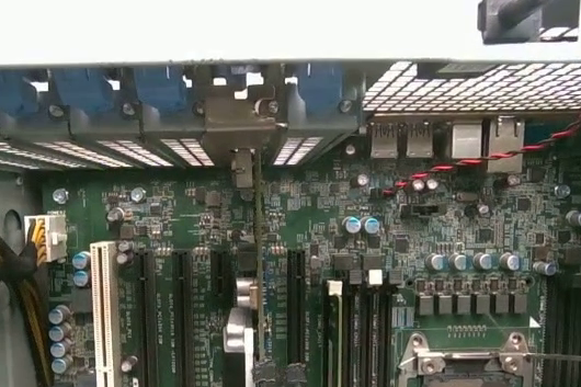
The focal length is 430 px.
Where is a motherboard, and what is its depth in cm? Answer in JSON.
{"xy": [367, 282], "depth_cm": 22.0}
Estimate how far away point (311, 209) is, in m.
0.233
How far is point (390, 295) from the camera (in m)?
0.232
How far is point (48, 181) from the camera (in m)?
0.231
